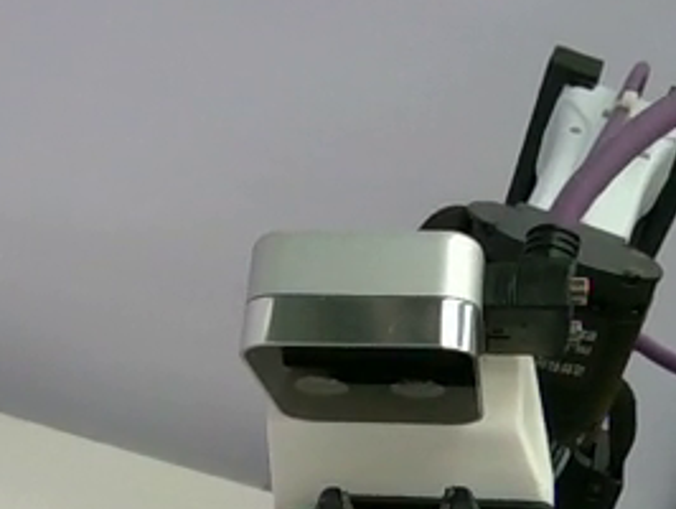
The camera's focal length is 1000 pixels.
From the camera, how far is the point at (242, 220)?

about 33.5 inches

Work out how far the point at (575, 1) is from the camera's viewpoint.

about 30.0 inches

Which one is farther, camera-wise: the point at (595, 97) or the point at (222, 95)?

the point at (222, 95)

What's the range from the camera to the point at (235, 403)?

about 35.7 inches

Does the point at (166, 380) fall at a range of less than 22 inches from the camera? (yes/no)

no

Need depth of the point at (616, 11) from the camera.

about 29.9 inches

